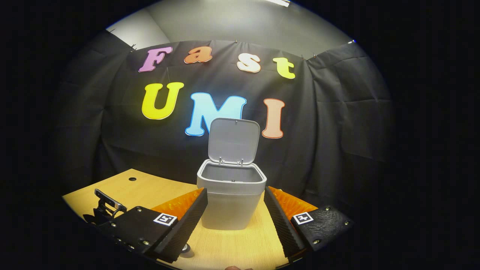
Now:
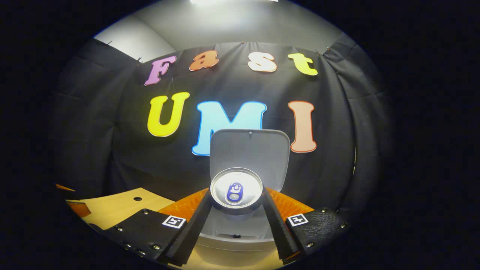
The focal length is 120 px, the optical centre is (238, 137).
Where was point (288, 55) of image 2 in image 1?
[273, 59]
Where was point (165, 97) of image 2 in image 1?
[161, 85]
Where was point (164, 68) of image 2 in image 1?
[159, 58]
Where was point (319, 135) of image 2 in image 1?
[286, 127]
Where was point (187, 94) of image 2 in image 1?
[182, 84]
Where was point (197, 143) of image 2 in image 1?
[189, 126]
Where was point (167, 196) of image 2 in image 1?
[158, 174]
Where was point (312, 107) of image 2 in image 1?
[283, 104]
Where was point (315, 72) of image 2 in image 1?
[293, 76]
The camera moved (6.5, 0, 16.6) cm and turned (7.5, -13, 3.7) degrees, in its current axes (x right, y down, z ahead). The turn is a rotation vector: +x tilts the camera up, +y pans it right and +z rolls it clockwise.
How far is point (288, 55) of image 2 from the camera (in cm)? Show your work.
Same point in image 1: (273, 59)
Lens distortion: too large to triangulate
Depth by eye ≈ 64.2 cm
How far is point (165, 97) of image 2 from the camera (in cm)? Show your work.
Same point in image 1: (161, 85)
Lens distortion: too large to triangulate
Depth by eye ≈ 63.1 cm
